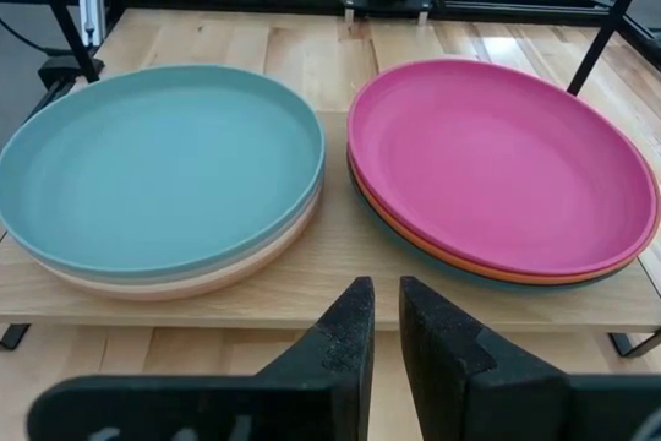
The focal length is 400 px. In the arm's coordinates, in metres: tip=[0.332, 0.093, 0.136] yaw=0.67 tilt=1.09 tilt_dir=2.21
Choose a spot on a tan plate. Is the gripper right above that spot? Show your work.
Tan plate: at (174, 289)
Where the gripper would land: (357, 437)
Offset right in the image ≈ -0.095 m
Offset up in the image ≈ 0.047 m
Image right, in the arm's axes = (cos(yaw), sin(yaw)) = (cos(0.67), sin(0.67)) = (0.784, 0.621)
Image up, in the arm's axes = (-sin(yaw), cos(yaw)) = (-0.621, 0.784)
Move = offset right · image right + offset up · image up = -0.095 · (0.784, 0.621) + 0.047 · (-0.621, 0.784) = (-0.104, -0.022) m
New position = tip + move = (0.332, 0.093) + (-0.104, -0.022) = (0.228, 0.071) m
Length of the move = √((-0.104)² + (-0.022)²) = 0.106 m
Lined up (within 0.02 m)? 0.106 ≥ 0.02, so no
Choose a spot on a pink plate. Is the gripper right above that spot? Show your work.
Pink plate: at (492, 161)
Where the gripper would land: (357, 437)
Offset right in the image ≈ 0.093 m
Offset up in the image ≈ 0.162 m
Image right, in the arm's axes = (cos(yaw), sin(yaw)) = (cos(0.67), sin(0.67)) = (0.784, 0.621)
Image up, in the arm's axes = (-sin(yaw), cos(yaw)) = (-0.621, 0.784)
Move = offset right · image right + offset up · image up = 0.093 · (0.784, 0.621) + 0.162 · (-0.621, 0.784) = (-0.028, 0.185) m
New position = tip + move = (0.332, 0.093) + (-0.028, 0.185) = (0.304, 0.278) m
Length of the move = √((-0.028)² + 0.185²) = 0.187 m
Lined up (within 0.02 m)? 0.187 ≥ 0.02, so no
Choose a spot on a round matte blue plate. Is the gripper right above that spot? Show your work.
Round matte blue plate: at (154, 173)
Where the gripper would land: (357, 437)
Offset right in the image ≈ -0.136 m
Offset up in the image ≈ 0.138 m
Image right, in the arm's axes = (cos(yaw), sin(yaw)) = (cos(0.67), sin(0.67)) = (0.784, 0.621)
Image up, in the arm's axes = (-sin(yaw), cos(yaw)) = (-0.621, 0.784)
Move = offset right · image right + offset up · image up = -0.136 · (0.784, 0.621) + 0.138 · (-0.621, 0.784) = (-0.192, 0.024) m
New position = tip + move = (0.332, 0.093) + (-0.192, 0.024) = (0.140, 0.117) m
Length of the move = √((-0.192)² + 0.024²) = 0.193 m
Lined up (within 0.02 m)? 0.193 ≥ 0.02, so no
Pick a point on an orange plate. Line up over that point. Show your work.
Orange plate: at (530, 279)
Where the gripper would land: (357, 437)
Offset right in the image ≈ 0.083 m
Offset up in the image ≈ 0.054 m
Image right, in the arm's axes = (cos(yaw), sin(yaw)) = (cos(0.67), sin(0.67)) = (0.784, 0.621)
Image up, in the arm's axes = (-sin(yaw), cos(yaw)) = (-0.621, 0.784)
Move = offset right · image right + offset up · image up = 0.083 · (0.784, 0.621) + 0.054 · (-0.621, 0.784) = (0.032, 0.094) m
New position = tip + move = (0.332, 0.093) + (0.032, 0.094) = (0.364, 0.187) m
Length of the move = √(0.032² + 0.094²) = 0.099 m
Lined up already (within 0.02 m)? 0.099 ≥ 0.02, so no
